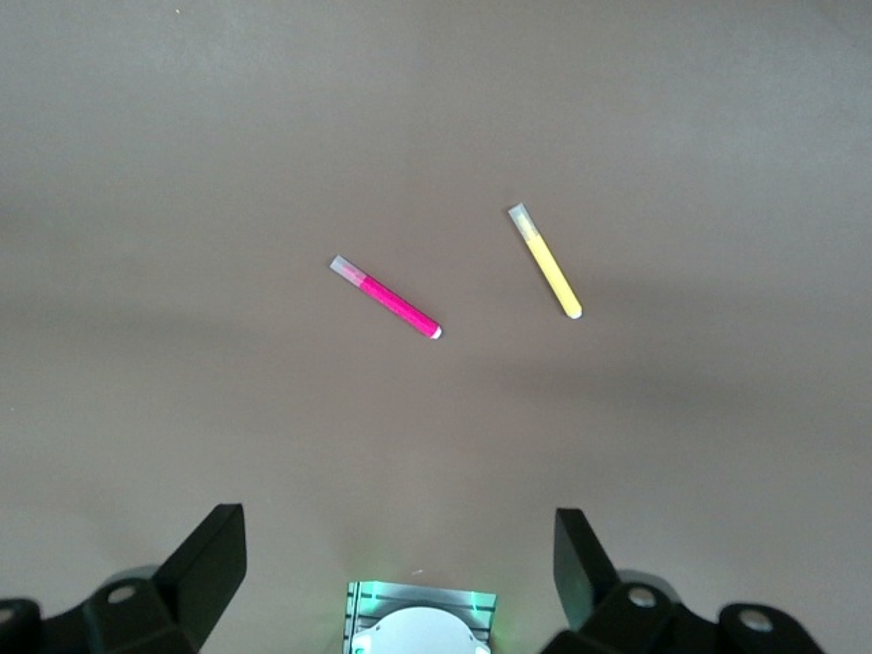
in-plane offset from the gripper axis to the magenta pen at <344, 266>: left: 8.2 centimetres, then up: 8.0 centimetres
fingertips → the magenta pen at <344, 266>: 40.2 centimetres
